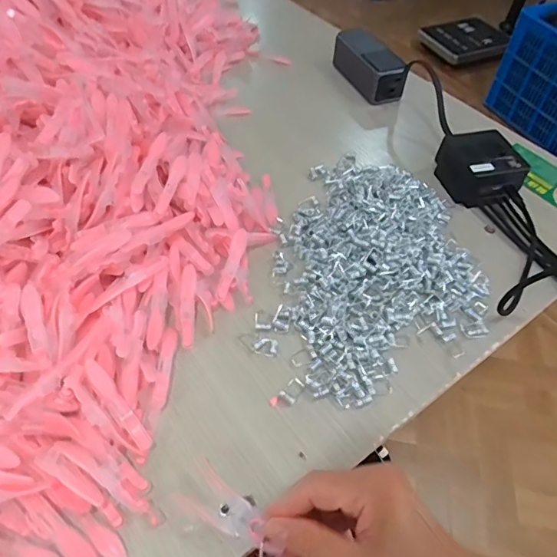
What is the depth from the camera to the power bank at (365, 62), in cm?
66.6
